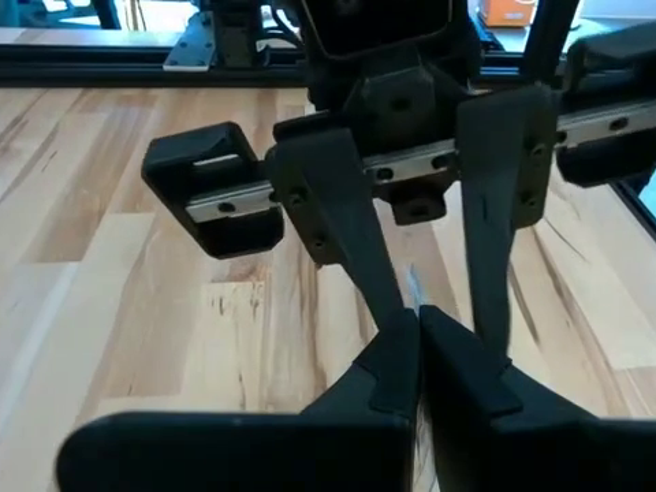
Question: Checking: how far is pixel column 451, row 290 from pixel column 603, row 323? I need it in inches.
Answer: 4.1

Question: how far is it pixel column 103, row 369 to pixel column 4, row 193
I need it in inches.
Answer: 8.4

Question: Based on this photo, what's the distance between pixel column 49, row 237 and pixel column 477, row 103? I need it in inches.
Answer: 13.3

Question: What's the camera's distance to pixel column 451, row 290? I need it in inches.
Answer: 12.2

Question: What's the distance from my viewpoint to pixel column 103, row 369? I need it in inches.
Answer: 10.6

